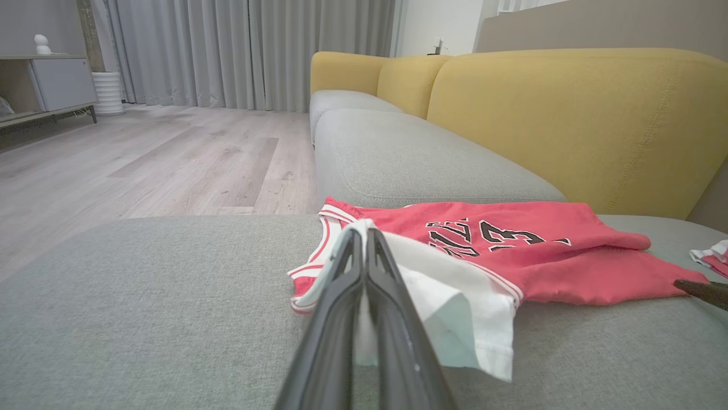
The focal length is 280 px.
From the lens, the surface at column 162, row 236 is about 0.30 m away.
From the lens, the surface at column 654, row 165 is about 0.56 m away.
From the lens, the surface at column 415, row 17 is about 2.52 m away.
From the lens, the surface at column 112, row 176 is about 1.28 m away.
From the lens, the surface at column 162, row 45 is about 2.79 m away.
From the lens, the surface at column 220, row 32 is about 2.84 m away.
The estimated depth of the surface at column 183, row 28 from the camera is 2.76 m.
